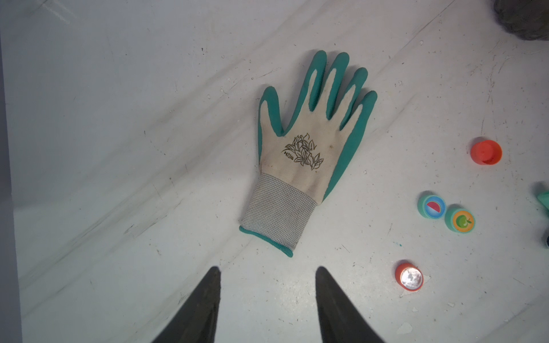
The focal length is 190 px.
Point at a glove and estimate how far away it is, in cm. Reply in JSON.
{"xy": [300, 154], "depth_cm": 23.0}
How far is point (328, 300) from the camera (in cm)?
7.8
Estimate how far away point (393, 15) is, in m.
0.241
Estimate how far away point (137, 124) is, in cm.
25.7
